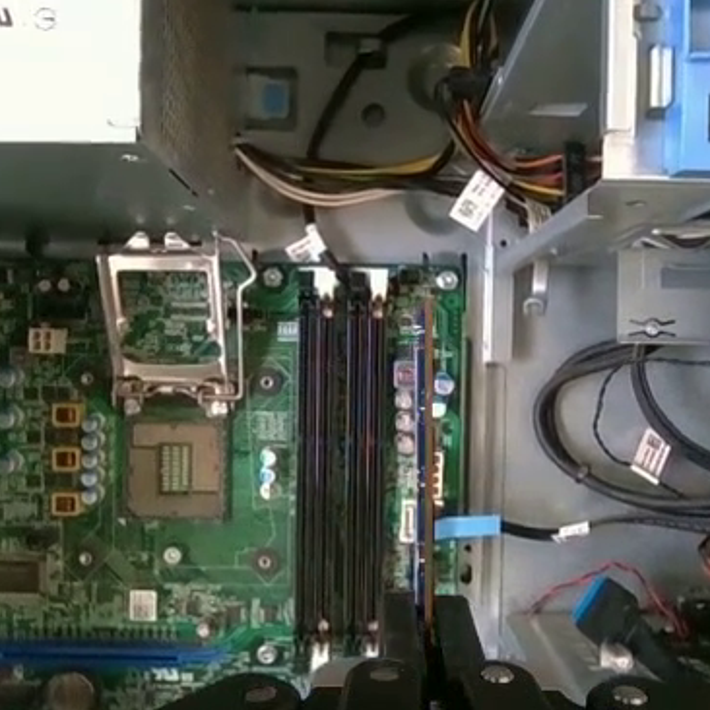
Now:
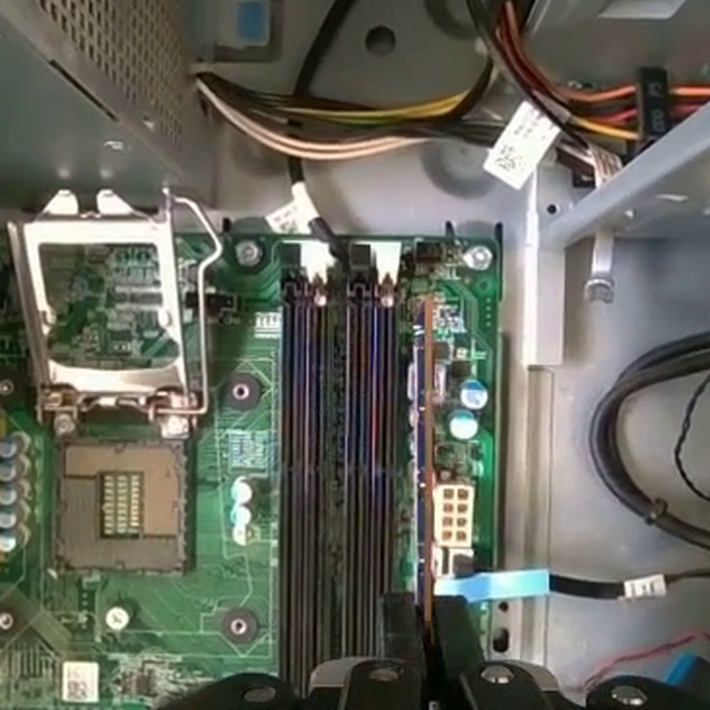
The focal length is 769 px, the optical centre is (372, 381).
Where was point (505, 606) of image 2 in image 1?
[469, 547]
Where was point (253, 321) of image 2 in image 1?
[275, 328]
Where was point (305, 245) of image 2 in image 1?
[317, 271]
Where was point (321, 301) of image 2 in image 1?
[328, 314]
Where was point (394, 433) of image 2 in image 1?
[384, 413]
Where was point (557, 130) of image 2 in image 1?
[502, 190]
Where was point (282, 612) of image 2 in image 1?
[298, 551]
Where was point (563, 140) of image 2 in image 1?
[509, 195]
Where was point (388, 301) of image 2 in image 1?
[379, 314]
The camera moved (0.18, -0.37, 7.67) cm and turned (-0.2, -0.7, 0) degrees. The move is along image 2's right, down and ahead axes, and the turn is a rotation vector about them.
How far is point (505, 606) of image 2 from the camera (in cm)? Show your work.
In image 1: (469, 547)
Lens distortion: small
Without the rotation = (469, 547) rotated by (0.2, 0.7, 0) degrees = (478, 544)
Parallax in y = 544 - 606 = -62 px
Pixels from centre = 544 - 381 = 163 px
Depth = (focal length * move down - pixels from centre * move ahead) / parallax = (769 * (-0.37) - 163 * 7.67) / (-62) = (-284.53 - 1250.21) / (-62) = -1534.74 / (-62) = 24.8 cm
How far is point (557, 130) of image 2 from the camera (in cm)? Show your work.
In image 1: (502, 190)
Lens distortion: small
Without the rotation = (502, 190) rotated by (0.2, 0.7, 0) degrees = (512, 187)
Parallax in y = 187 - 130 = 57 px
Pixels from centre = 187 - 381 = -194 px
Depth = (focal length * move down - pixels from centre * move ahead) / parallax = (769 * (-0.37) - (-194) * 7.67) / 57 = (-284.53 - (-1487.98)) / 57 = 1203.45 / 57 = 21.1 cm
